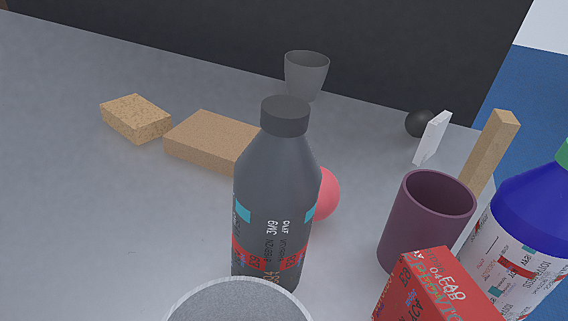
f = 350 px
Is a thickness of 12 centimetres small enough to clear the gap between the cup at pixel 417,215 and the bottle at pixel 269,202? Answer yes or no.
No.
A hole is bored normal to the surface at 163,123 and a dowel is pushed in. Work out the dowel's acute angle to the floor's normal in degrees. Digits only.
90
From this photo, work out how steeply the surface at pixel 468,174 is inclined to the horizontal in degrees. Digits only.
90
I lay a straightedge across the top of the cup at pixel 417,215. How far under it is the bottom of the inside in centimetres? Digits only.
8
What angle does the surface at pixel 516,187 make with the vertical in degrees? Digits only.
31
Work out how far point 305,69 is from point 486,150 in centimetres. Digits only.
27
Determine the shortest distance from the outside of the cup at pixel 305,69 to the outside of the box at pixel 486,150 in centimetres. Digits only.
24
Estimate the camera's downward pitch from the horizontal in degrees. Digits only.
37
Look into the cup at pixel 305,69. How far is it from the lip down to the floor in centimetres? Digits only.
6
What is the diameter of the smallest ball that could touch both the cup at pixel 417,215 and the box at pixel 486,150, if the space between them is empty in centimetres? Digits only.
10
